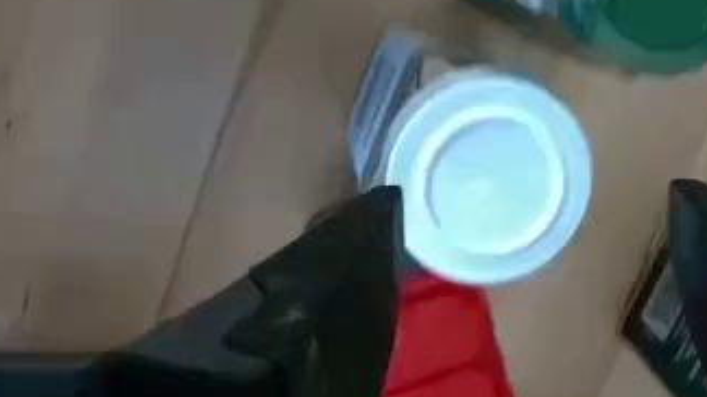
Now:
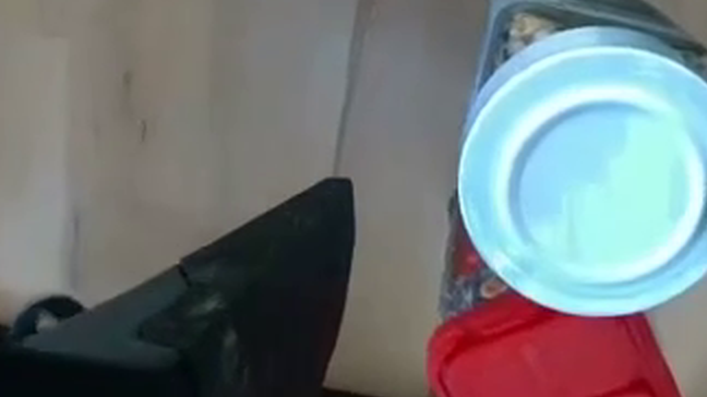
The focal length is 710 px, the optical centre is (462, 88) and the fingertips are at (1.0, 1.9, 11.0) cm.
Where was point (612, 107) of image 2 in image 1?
[504, 122]
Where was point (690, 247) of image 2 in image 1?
[545, 234]
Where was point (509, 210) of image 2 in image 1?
[425, 197]
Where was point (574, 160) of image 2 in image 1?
[474, 160]
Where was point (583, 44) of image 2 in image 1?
[485, 75]
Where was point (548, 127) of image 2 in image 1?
[459, 134]
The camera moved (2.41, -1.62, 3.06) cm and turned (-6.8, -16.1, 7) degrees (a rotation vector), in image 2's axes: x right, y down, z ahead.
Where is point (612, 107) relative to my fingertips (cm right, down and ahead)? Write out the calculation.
Match in image 1: (504, 122)
Lens distortion: small
Without the rotation = (504, 122) rotated by (6.8, 16.1, -7) degrees = (712, 18)
Shift in x = 712 − 612 = 100 px
Pixels from centre = 712 − 462 = 250 px
Depth = (focal length × move right − pixels from centre × move ahead) / shift = (710 × 2.41 − 250 × 3.06) / 100 = (1711.1 − 765) / 100 = 946.1 / 100 = 9.5 cm
Right of the camera = (x − centre x) × depth / focal length = (612 − 462) × 9.5 / 710 = 2.0 cm
Down from the camera = (y − centre y) × depth / focal length = (107 − 88) × 9.5 / 710 = 0.3 cm
Offset = (right, down, depth) − fingertips = (2.0, 0.3, 9.5) − (1.0, 1.9, 11.0) = (1.0, -1.6, -1.5) cm
Between the fingers? no
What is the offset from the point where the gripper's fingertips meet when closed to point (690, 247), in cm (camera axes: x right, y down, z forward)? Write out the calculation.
Match in image 1: (545, 234)
Lens distortion: small
Without the rotation = (545, 234) rotated by (6.8, 16.1, -7) degrees = (770, 131)
Shift in y = 131 − 247 = -116 px
Pixels from centre = 131 − 88 = 43 px
Depth = (focal length × move down − pixels from centre × move ahead) / shift = (710 × (-1.62) − 43 × 3.06) / (-116) = (-1150.2 − 131.58) / (-116) = -1281.78 / (-116) = 11.0 cm
Right of the camera = (x − centre x) × depth / focal length = (690 − 462) × 11.0 / 710 = 3.5 cm
Down from the camera = (y − centre y) × depth / focal length = (247 − 88) × 11.0 / 710 = 2.5 cm
Offset = (right, down, depth) − fingertips = (3.5, 2.5, 11.0) − (1.0, 1.9, 11.0) = (2.5, 0.6, 0.0) cm
Between the fingers? maybe
